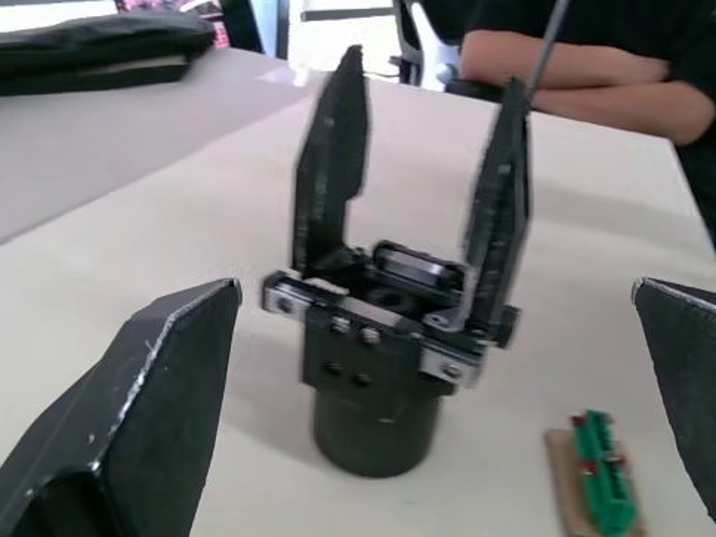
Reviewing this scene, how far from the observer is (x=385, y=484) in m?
0.206

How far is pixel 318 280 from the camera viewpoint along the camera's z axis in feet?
0.656

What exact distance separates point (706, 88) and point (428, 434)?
0.869 meters

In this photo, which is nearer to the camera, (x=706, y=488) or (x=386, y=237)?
(x=706, y=488)

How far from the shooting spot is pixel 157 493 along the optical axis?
0.070 m

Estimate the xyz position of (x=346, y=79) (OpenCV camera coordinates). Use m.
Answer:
(-0.003, -0.054, 0.167)

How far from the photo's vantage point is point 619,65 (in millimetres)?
876

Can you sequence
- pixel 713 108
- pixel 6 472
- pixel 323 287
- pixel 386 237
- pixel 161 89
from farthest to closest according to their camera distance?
pixel 713 108, pixel 161 89, pixel 386 237, pixel 323 287, pixel 6 472

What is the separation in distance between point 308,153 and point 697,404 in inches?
4.87

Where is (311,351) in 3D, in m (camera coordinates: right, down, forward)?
(-0.014, 0.025, 0.181)

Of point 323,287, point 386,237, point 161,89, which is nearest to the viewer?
point 323,287

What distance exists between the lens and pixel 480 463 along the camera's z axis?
0.217 meters

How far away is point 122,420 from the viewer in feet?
0.209

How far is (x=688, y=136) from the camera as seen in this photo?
33.64 inches

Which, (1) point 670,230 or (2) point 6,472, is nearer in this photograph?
(2) point 6,472

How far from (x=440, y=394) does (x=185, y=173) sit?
0.296 meters

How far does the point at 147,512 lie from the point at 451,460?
0.548 ft

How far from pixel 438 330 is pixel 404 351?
0.013 meters

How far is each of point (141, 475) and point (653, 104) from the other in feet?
3.129

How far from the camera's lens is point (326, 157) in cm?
17.2

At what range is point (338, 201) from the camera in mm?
188

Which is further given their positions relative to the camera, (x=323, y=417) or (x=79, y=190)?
(x=79, y=190)

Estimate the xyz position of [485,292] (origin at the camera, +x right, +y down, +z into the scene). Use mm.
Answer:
(37, 7, 169)
